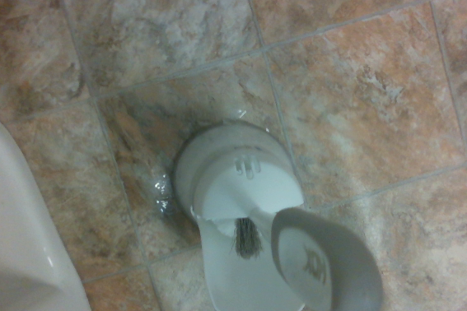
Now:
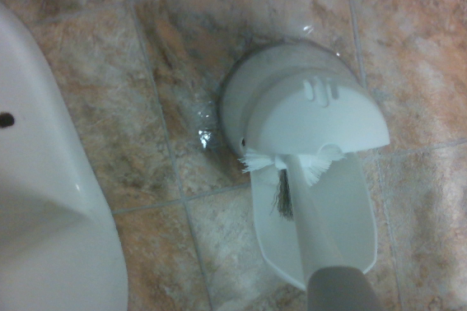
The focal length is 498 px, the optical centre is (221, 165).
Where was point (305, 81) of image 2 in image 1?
[235, 159]
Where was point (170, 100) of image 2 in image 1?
[130, 177]
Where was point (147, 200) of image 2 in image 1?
[114, 267]
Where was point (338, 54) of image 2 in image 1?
[267, 130]
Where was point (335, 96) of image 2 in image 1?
[258, 170]
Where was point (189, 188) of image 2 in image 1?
[150, 253]
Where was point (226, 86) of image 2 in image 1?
[177, 162]
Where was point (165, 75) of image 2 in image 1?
[125, 156]
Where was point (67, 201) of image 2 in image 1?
[43, 274]
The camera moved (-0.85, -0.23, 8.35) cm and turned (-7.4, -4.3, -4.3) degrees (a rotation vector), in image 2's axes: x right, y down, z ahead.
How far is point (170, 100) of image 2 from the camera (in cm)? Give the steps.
In image 1: (130, 177)
Lens distortion: small
With the camera's turn undone = (130, 177) rotated by (7.4, 4.3, 4.3) degrees = (170, 107)
Shift in y = 107 - 100 = 7 px, too small to triangulate
Estimated depth: about 47.9 cm
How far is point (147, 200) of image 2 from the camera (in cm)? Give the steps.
In image 1: (114, 267)
Lens distortion: small
With the camera's turn undone = (114, 267) rotated by (7.4, 4.3, 4.3) degrees = (149, 194)
Shift in y = 194 - 200 = -6 px, too small to triangulate
Estimated depth: about 50.4 cm
